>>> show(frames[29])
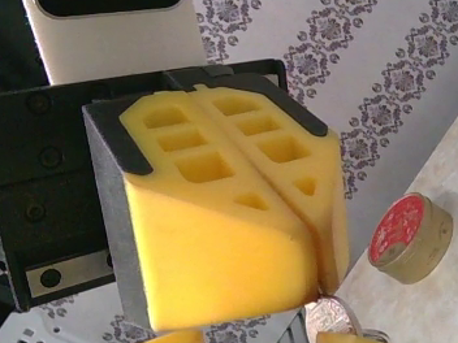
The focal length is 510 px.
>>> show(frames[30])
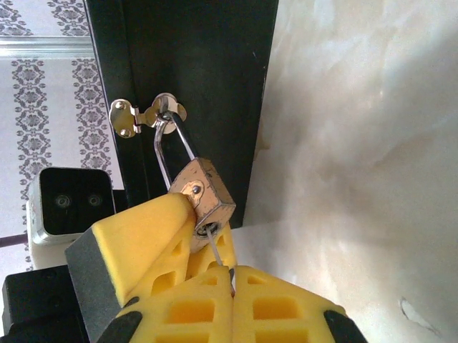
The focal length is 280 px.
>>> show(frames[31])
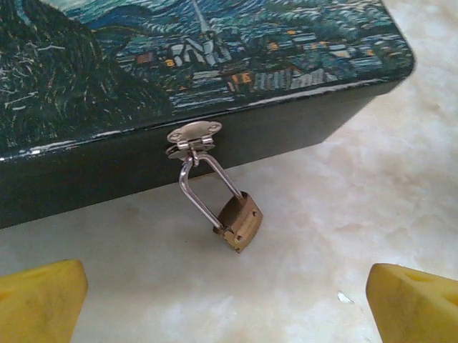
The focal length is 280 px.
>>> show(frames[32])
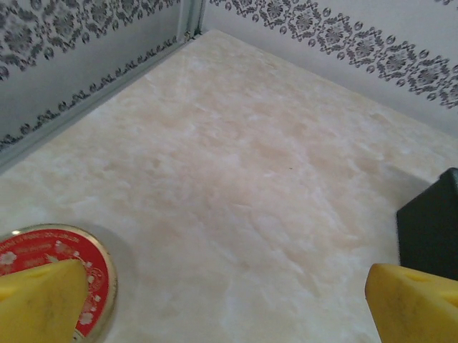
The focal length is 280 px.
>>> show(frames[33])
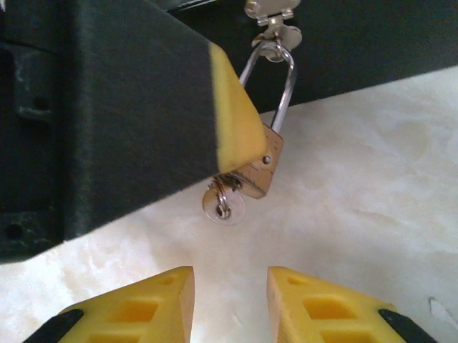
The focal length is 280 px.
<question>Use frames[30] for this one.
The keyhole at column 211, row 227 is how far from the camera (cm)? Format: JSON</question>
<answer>{"answer_cm": 10.7}</answer>
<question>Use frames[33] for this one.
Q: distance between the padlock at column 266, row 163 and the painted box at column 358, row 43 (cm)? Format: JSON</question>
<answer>{"answer_cm": 8.8}</answer>
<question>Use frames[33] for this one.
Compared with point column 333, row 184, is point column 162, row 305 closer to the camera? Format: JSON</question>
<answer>{"answer": true}</answer>
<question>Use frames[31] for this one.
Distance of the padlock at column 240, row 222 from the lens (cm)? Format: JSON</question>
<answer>{"answer_cm": 16.2}</answer>
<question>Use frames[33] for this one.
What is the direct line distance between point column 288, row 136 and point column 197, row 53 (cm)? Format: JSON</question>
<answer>{"answer_cm": 11.5}</answer>
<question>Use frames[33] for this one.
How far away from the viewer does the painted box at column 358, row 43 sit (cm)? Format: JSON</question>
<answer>{"answer_cm": 13.9}</answer>
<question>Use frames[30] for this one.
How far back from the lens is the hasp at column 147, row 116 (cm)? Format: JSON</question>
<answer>{"answer_cm": 14.3}</answer>
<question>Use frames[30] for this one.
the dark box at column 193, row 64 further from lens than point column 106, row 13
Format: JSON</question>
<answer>{"answer": true}</answer>
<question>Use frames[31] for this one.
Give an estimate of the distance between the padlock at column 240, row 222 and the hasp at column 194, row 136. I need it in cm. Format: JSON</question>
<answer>{"answer_cm": 6.6}</answer>
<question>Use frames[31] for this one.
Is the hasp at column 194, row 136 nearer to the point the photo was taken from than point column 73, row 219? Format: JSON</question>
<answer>{"answer": true}</answer>
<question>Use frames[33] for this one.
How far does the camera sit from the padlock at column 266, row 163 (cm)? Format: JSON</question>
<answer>{"answer_cm": 10.2}</answer>
